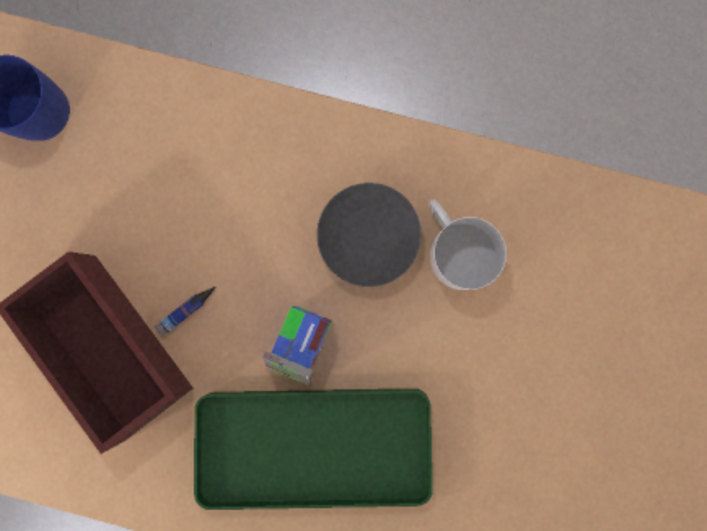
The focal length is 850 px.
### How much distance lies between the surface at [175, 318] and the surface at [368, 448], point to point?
~0.32 m

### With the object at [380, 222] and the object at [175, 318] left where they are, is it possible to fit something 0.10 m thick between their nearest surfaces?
yes

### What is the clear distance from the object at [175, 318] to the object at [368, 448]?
~0.10 m

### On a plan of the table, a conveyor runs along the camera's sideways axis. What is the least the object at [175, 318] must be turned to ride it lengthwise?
~38°

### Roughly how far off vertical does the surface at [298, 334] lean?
~90°

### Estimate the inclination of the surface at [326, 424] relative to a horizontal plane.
~0°

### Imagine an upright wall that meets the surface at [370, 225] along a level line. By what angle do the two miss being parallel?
~90°

